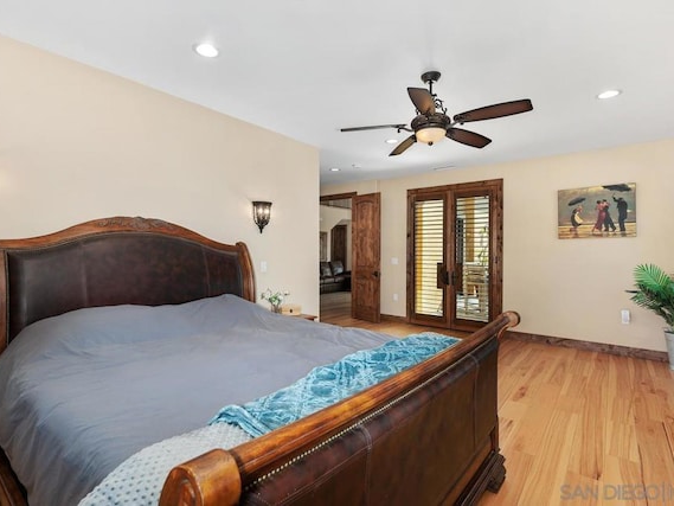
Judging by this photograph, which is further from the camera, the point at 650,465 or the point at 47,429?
the point at 650,465

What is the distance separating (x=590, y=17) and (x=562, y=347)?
4.10 metres

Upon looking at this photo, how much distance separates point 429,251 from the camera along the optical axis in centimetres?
623

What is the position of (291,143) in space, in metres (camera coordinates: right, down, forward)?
(-0.52, -1.27, 4.30)

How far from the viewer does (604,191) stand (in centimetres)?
464

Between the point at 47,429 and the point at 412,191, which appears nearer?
the point at 47,429

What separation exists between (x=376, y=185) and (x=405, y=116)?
3.21 metres

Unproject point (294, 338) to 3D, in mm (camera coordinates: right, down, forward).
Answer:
(-284, 568, 2460)

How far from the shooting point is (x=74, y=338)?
6.72 feet

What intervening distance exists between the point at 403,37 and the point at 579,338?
14.7 feet

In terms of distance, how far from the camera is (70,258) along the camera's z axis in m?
2.44

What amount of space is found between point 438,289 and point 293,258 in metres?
2.90

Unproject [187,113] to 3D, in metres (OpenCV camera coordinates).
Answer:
(-1.32, -1.23, 3.25)

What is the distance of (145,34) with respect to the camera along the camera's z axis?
7.52 ft

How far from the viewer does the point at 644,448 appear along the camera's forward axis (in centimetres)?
242

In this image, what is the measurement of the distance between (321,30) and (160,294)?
2.19 meters

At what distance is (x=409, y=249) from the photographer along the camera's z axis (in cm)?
641

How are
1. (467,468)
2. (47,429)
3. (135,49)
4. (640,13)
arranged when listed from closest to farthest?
(47,429) < (467,468) < (640,13) < (135,49)

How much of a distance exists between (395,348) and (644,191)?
425cm

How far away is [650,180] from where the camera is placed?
14.3ft

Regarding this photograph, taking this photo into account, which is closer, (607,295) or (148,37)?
(148,37)

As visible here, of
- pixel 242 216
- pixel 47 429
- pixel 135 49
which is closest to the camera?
pixel 47 429

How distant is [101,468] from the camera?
1.06 meters
